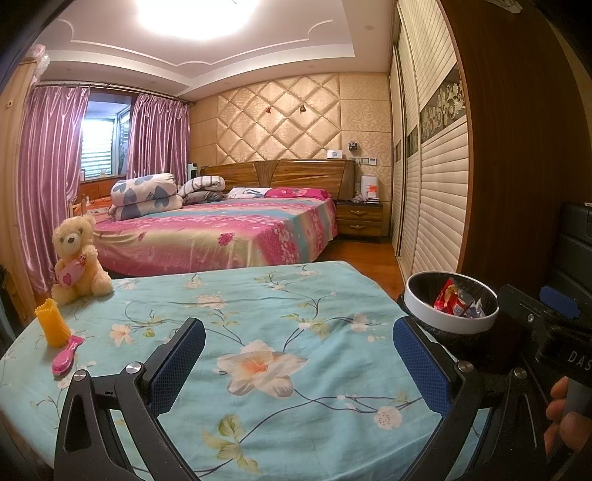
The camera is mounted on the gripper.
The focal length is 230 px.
<question>What's the range from the camera to the surface at [118, 315]? [m] Round it.</question>
<answer>0.3</answer>
<question>Checking: how far is the surface at [302, 182] from the surface at [332, 135]? [m] Round it.</question>
<answer>0.7</answer>
<question>Out of the surface at [221, 351] and the surface at [332, 135], which one is the farther away?</question>
<answer>surface at [332, 135]</answer>
<question>distance from camera to the surface at [302, 182]? [m] Round it.</question>
<answer>2.6</answer>
<question>Need depth of the surface at [215, 113] from the camera. [m] Round it.</question>
<answer>2.7</answer>
<question>the depth at the surface at [195, 172]? [m] Round it.</question>
<answer>3.0</answer>
